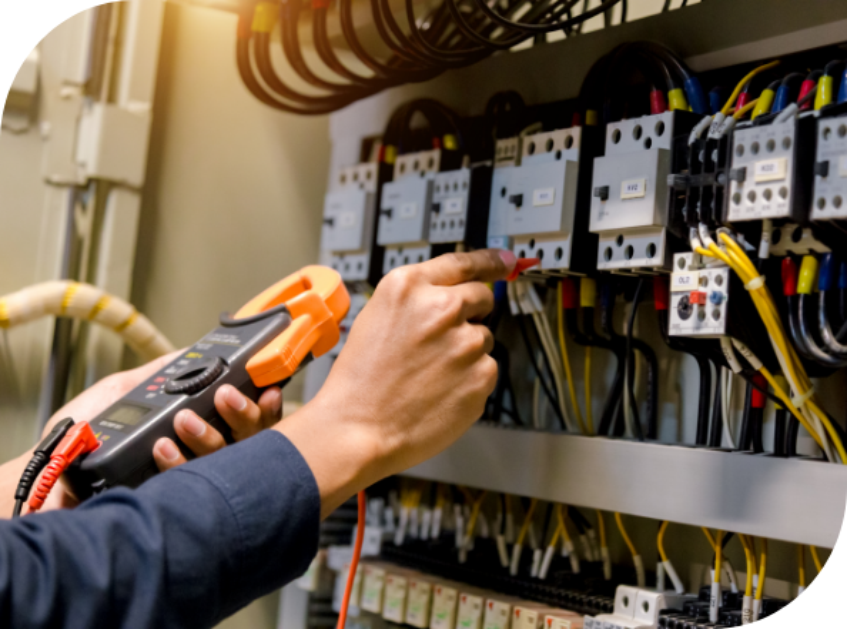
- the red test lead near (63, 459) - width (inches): 0.5
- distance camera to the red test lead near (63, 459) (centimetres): 84.6
